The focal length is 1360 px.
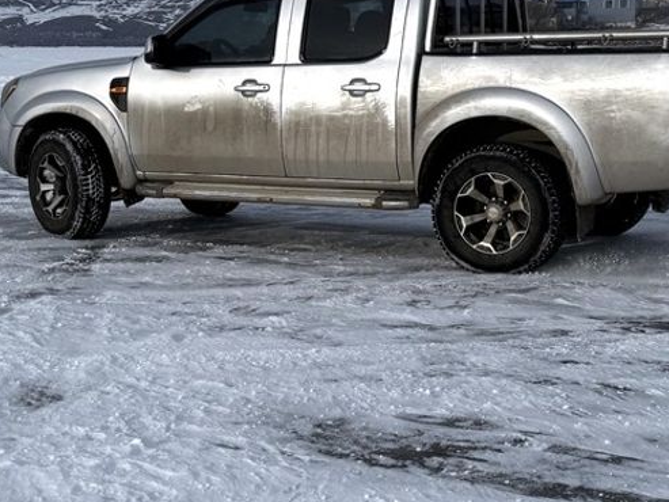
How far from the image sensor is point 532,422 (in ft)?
16.5

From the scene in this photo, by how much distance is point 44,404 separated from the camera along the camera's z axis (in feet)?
16.7

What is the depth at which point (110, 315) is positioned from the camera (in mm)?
6781

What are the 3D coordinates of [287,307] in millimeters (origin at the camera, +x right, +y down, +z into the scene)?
(-250, 293, 7075)

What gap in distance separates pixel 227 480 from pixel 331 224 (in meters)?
5.98

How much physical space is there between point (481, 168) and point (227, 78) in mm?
1789

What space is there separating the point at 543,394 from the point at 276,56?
3.77 m

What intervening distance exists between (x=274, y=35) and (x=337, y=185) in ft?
3.38

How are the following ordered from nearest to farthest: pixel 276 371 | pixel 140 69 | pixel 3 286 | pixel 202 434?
pixel 202 434
pixel 276 371
pixel 3 286
pixel 140 69

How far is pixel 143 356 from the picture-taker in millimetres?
5916

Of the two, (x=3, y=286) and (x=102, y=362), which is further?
(x=3, y=286)

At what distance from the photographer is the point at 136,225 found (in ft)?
33.3

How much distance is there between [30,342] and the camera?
614 centimetres

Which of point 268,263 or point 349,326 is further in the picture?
point 268,263

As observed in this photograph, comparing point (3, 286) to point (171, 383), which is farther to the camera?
point (3, 286)

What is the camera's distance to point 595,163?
7730mm

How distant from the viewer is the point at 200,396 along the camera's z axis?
206 inches

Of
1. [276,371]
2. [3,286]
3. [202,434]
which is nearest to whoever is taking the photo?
[202,434]

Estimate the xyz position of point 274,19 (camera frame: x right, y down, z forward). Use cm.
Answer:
(-38, -146, 859)

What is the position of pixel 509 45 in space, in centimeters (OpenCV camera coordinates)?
(107, -127, 855)

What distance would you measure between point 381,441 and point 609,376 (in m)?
1.40

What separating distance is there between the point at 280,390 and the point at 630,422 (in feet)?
4.35

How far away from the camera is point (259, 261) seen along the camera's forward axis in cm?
854
